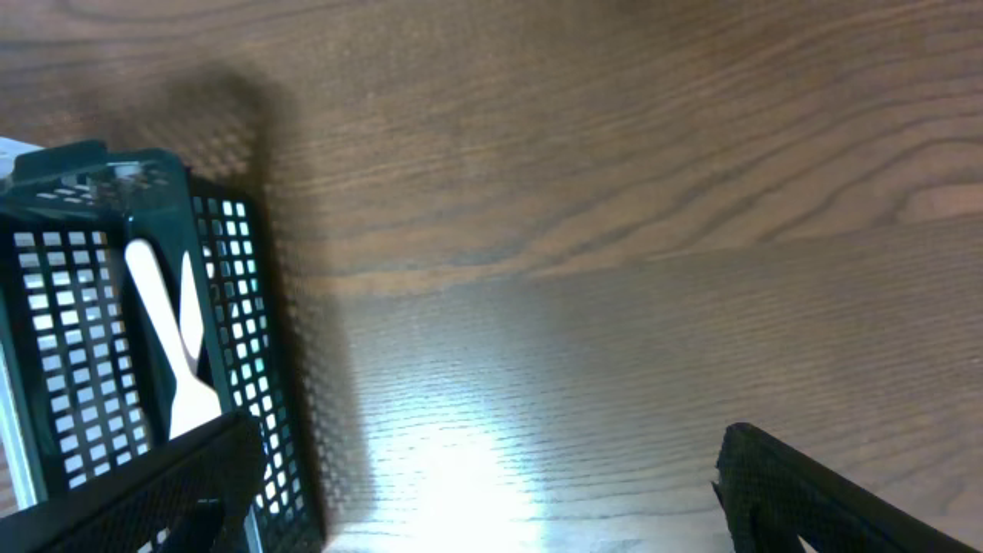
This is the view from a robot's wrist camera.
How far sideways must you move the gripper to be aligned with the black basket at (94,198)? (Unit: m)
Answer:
Close to 0.240 m to the left.
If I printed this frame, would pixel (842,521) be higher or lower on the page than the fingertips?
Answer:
Pixel (842,521) is lower in the frame.
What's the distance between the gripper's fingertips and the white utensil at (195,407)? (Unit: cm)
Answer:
About 31.6 cm straight-line.
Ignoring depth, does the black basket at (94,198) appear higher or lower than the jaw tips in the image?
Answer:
In the image, the black basket at (94,198) appears higher than the jaw tips.
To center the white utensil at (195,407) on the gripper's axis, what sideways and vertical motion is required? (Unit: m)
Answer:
The gripper should go 0.199 m to the left and 0.150 m down.
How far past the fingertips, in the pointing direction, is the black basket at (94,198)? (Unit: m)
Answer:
Looks like 0.218 m.
